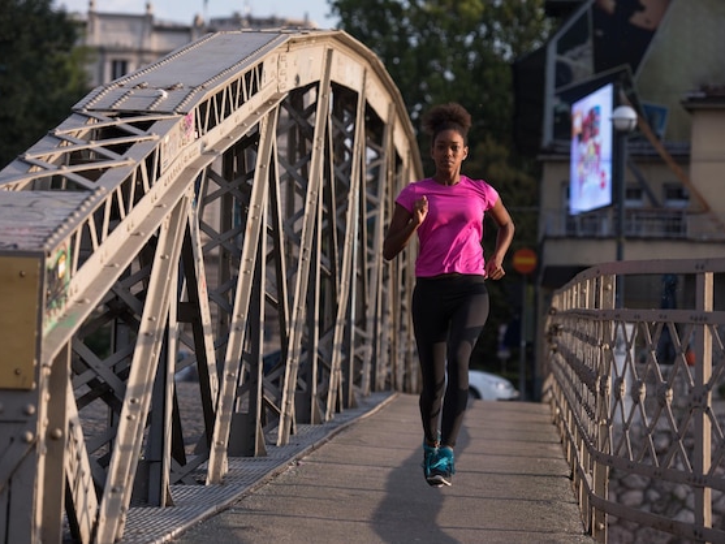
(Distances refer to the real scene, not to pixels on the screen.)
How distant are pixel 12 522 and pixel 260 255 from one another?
4713 mm

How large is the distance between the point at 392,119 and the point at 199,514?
1046cm

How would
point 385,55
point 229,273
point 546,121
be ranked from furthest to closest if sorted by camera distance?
point 385,55
point 546,121
point 229,273

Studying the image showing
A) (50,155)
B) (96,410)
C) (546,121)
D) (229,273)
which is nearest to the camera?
(50,155)

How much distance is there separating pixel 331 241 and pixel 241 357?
14.5 ft

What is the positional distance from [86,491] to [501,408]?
13.3 m

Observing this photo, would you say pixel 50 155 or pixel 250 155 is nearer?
pixel 50 155

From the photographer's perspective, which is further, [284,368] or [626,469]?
[284,368]

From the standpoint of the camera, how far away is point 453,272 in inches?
335

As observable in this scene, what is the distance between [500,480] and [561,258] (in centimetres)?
3754

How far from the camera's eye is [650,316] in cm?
777

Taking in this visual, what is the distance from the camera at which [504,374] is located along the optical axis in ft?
192

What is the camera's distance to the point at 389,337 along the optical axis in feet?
68.4

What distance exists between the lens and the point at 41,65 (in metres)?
52.5

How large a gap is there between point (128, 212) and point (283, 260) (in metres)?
4.24

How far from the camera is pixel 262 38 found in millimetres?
10801

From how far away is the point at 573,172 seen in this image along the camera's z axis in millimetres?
48636

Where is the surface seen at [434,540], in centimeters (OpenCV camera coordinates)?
(32, 122, 794)

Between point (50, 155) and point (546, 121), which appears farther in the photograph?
point (546, 121)

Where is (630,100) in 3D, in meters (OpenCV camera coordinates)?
(7.85, -5.01, 51.37)

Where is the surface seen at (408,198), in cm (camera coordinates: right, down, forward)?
(22, -36, 849)

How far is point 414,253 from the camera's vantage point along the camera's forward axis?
23.5m

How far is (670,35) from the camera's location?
2063 inches
